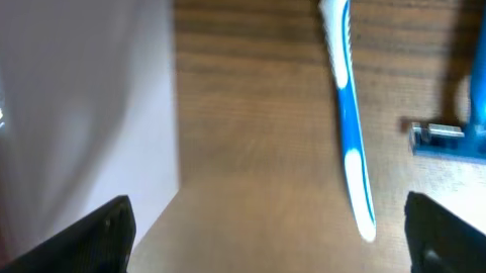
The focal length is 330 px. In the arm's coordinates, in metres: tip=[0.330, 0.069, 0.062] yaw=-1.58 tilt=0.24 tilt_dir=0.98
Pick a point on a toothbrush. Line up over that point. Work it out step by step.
Toothbrush: pixel (334, 3)
Where the gripper would land: (292, 121)
Error right in the image ≈ 0.016 m
Error up in the image ≈ 0.057 m
Image right, in the arm's axes = (cos(yaw), sin(yaw)) = (cos(-1.58), sin(-1.58)) = (-0.009, -1.000)
Image up, in the arm's axes = (-sin(yaw), cos(yaw)) = (1.000, -0.009)
Move = error right × image right + error up × image up = 0.016 × (-0.009, -1.000) + 0.057 × (1.000, -0.009) = (0.057, -0.017) m
New position = tip + move = (0.330, 0.069) + (0.057, -0.017) = (0.387, 0.052) m
Length of the move = √(0.057² + (-0.017)²) = 0.059 m
Lined up before moving (within 0.02 m)? 0.059 ≥ 0.02, so no
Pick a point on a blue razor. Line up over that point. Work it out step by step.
Blue razor: pixel (476, 145)
Where the gripper would land: (292, 121)
Error right in the image ≈ 0.080 m
Error up in the image ≈ 0.000 m
Image right, in the arm's axes = (cos(yaw), sin(yaw)) = (cos(-1.58), sin(-1.58)) = (-0.009, -1.000)
Image up, in the arm's axes = (-sin(yaw), cos(yaw)) = (1.000, -0.009)
Move = error right × image right + error up × image up = 0.080 × (-0.009, -1.000) + 0.000 × (1.000, -0.009) = (-0.001, -0.080) m
New position = tip + move = (0.330, 0.069) + (-0.001, -0.080) = (0.329, -0.011) m
Length of the move = √((-0.001)² + (-0.080)²) = 0.080 m
Lined up before moving (within 0.02 m)? 0.080 ≥ 0.02, so no
